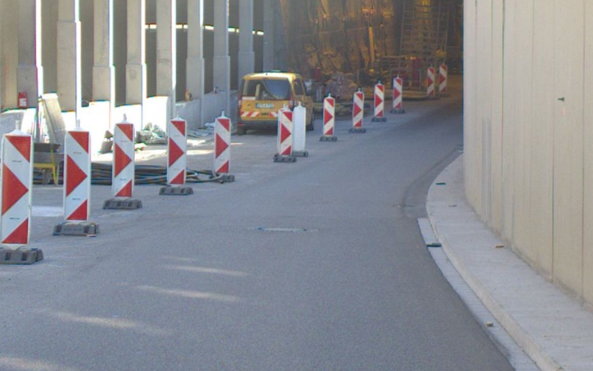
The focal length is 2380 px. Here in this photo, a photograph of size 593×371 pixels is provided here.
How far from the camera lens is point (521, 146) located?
25068 mm

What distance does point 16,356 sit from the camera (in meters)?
14.2

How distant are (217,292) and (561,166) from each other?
3017mm

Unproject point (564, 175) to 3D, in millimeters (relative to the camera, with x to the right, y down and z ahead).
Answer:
(2184, -86, 19586)

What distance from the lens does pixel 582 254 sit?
59.5 ft

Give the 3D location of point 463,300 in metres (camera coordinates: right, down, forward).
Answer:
(1.32, 0.90, 18.89)

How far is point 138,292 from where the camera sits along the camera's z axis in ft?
62.6

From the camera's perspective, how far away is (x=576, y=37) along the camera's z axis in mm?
18389

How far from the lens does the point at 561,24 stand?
20062mm

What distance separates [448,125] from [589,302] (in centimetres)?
5610

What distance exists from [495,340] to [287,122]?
52377 mm

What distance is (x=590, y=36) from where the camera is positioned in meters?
17.5

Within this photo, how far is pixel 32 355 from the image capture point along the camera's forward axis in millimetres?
14289

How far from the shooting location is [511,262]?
2170cm

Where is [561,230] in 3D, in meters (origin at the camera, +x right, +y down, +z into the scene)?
(2.16, 0.36, 19.58)
